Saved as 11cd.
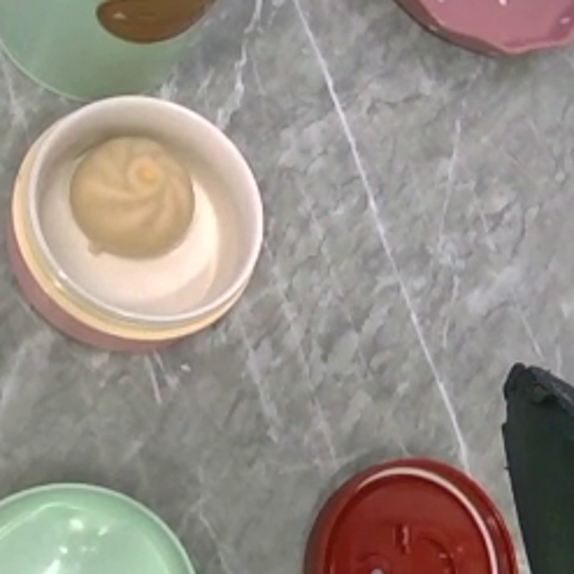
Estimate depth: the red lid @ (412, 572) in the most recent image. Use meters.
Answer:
I'd say 0.466 m.
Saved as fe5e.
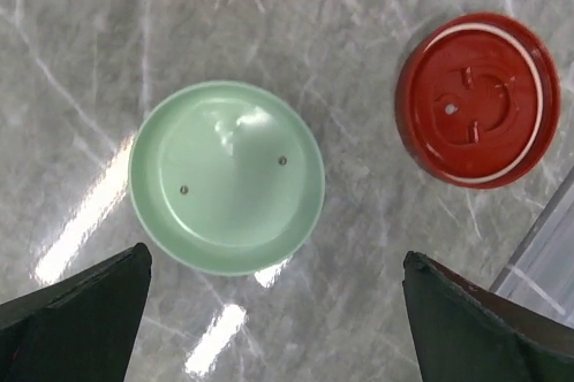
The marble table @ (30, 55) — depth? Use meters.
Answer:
0.260 m from the camera.
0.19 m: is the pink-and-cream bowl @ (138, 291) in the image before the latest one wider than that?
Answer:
no
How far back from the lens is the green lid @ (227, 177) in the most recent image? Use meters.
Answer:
The camera is 0.281 m from the green lid @ (227, 177) in the most recent image.
